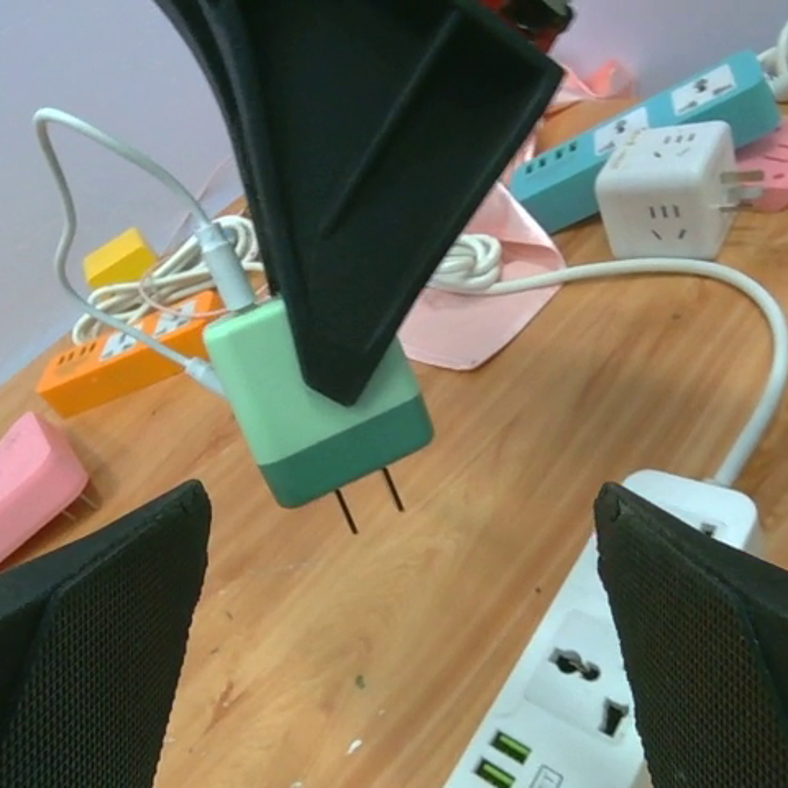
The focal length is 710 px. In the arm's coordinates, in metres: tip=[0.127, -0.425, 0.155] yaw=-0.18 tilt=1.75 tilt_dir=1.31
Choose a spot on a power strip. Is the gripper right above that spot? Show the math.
Power strip: at (554, 739)
Going straight down, the gripper lands at: (547, 730)
Offset right in the picture ≈ 0.002 m
Offset up in the picture ≈ -0.003 m
Picture right, in the arm's axes = (cos(yaw), sin(yaw)) = (cos(-0.18), sin(-0.18)) = (0.984, -0.179)
Picture up, in the arm's axes = (-sin(yaw), cos(yaw)) = (0.179, 0.984)
Move = offset right * picture right + offset up * picture up = 0.002 * (0.984, -0.179) + (-0.003) * (0.179, 0.984) = (0.001, -0.003) m
New position = tip + move = (0.127, -0.425) + (0.001, -0.003) = (0.128, -0.428) m
Distance to move = sqrt(0.001^2 + (-0.003)^2) = 0.003 m
Lined up (within 0.02 m)? 0.003 < 0.02, so yes
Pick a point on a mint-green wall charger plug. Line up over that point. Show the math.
Mint-green wall charger plug: at (322, 444)
Going straight down, the gripper lands at: (547, 730)
Offset right in the picture ≈ -0.015 m
Offset up in the picture ≈ 0.012 m
Picture right, in the arm's axes = (cos(yaw), sin(yaw)) = (cos(-0.18), sin(-0.18)) = (0.984, -0.179)
Picture up, in the arm's axes = (-sin(yaw), cos(yaw)) = (0.179, 0.984)
Move = offset right * picture right + offset up * picture up = -0.015 * (0.984, -0.179) + 0.012 * (0.179, 0.984) = (-0.013, 0.014) m
New position = tip + move = (0.127, -0.425) + (-0.013, 0.014) = (0.114, -0.411) m
Distance to move = sqrt((-0.013)^2 + 0.014^2) = 0.019 m
Lined up already (within 0.02 m)? 0.019 < 0.02, so yes
